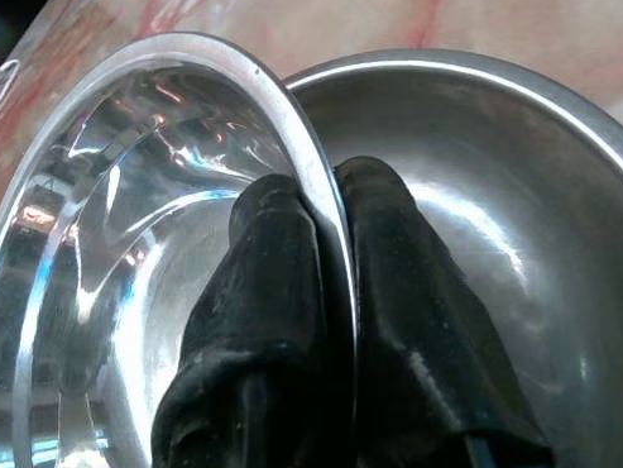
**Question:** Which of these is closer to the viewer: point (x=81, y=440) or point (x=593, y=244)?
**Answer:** Weighing point (x=81, y=440) against point (x=593, y=244) for camera distance, the nearer is point (x=593, y=244).

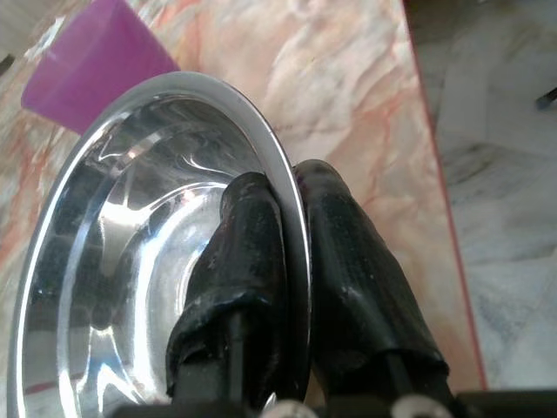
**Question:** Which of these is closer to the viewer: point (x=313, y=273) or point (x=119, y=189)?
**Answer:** Weighing point (x=313, y=273) against point (x=119, y=189) for camera distance, the nearer is point (x=313, y=273).

